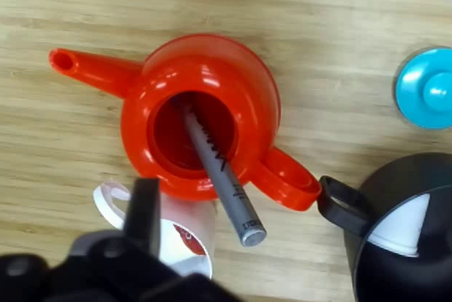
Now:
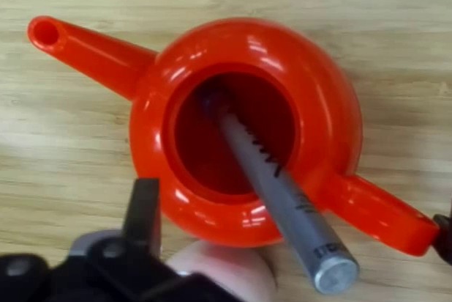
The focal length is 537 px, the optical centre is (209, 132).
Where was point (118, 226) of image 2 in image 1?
[102, 169]
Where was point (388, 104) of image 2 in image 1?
[300, 92]
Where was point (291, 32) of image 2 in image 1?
[235, 64]
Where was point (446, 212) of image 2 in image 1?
[332, 166]
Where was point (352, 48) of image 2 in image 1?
[278, 51]
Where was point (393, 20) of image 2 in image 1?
[307, 33]
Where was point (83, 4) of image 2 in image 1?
out of view
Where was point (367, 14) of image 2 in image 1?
[290, 27]
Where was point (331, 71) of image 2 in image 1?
[260, 91]
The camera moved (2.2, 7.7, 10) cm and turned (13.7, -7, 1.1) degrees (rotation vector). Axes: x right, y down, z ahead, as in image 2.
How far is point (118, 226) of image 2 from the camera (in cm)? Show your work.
Match in image 1: (102, 169)
Lens distortion: small
Without the rotation = (102, 169) rotated by (-13.7, 7, -1.1) degrees = (168, 303)
Parallax in y = 303 - 226 = 77 px
Pixels from centre = 303 - 132 = 171 px
Depth = (focal length × move down - pixels from centre × move ahead) / parallax = (537 × 7.7 - 171 × 10) / 77 = (4134.9 - 1710) / 77 = 2424.9 / 77 = 31.5 cm
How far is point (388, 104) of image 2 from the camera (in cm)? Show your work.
Match in image 1: (300, 92)
Lens distortion: small
Without the rotation = (300, 92) rotated by (-13.7, 7, -1.1) degrees = (371, 220)
Parallax in y = 220 - 104 = 116 px
Pixels from centre = 220 - 132 = 88 px
Depth = (focal length × move down - pixels from centre × move ahead) / parallax = (537 × 7.7 - 88 × 10) / 116 = (4134.9 - 880) / 116 = 3254.9 / 116 = 28.1 cm
